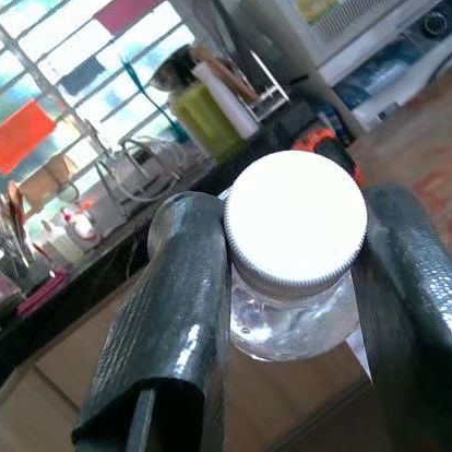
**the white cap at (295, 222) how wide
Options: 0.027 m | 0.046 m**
0.027 m

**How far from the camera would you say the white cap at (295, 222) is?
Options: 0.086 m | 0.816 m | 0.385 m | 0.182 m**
0.086 m

